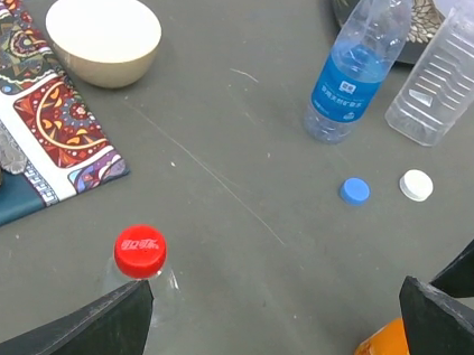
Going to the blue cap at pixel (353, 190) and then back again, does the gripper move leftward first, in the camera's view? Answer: No.
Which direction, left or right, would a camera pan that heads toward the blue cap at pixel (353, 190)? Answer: Right.
